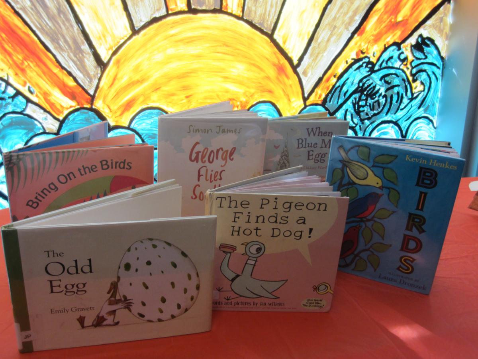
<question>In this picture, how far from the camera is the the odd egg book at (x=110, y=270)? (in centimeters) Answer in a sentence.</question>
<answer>Relative to the camera, the the odd egg book at (x=110, y=270) sits at a depth of 75.1 centimeters.</answer>
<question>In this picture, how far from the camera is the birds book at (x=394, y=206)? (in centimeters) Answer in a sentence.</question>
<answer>Relative to the camera, the birds book at (x=394, y=206) sits at a depth of 91.3 centimeters.</answer>
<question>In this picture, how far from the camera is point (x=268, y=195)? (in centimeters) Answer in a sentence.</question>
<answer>Relative to the camera, point (x=268, y=195) sits at a depth of 81.2 centimeters.</answer>
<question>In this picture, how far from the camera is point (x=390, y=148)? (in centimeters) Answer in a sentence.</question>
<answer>Relative to the camera, point (x=390, y=148) sits at a depth of 89.5 centimeters.</answer>
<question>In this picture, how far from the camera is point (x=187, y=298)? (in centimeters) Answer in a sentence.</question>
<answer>Relative to the camera, point (x=187, y=298) sits at a depth of 78.6 centimeters.</answer>
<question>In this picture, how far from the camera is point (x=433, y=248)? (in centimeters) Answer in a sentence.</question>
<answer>Relative to the camera, point (x=433, y=248) sits at a depth of 90.4 centimeters.</answer>
